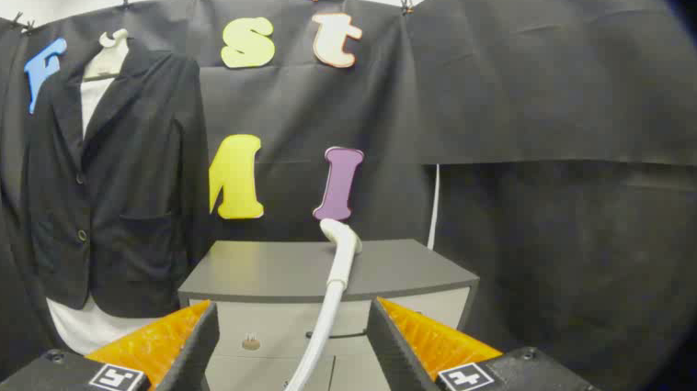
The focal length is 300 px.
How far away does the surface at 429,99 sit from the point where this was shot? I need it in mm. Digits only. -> 954
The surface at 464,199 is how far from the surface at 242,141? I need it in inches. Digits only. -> 30.2
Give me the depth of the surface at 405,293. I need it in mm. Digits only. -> 467
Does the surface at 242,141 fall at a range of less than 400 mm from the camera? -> no
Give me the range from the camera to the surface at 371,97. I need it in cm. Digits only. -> 101.0
